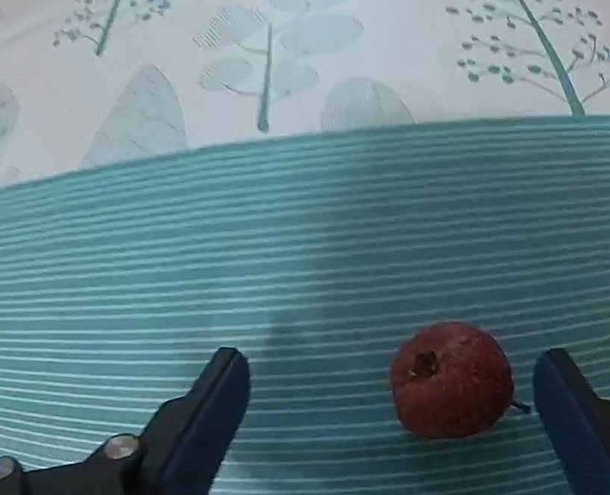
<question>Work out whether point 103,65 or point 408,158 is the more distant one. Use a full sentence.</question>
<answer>Comparing point 103,65 with point 408,158, the object at greater depth is point 103,65.</answer>
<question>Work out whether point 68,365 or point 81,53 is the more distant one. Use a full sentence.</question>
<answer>Comparing point 68,365 with point 81,53, the object at greater depth is point 81,53.</answer>
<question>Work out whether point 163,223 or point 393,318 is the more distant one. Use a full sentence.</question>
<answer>Comparing point 163,223 with point 393,318, the object at greater depth is point 163,223.</answer>
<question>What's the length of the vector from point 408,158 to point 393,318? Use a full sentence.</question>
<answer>The distance from point 408,158 to point 393,318 is 0.059 m.</answer>
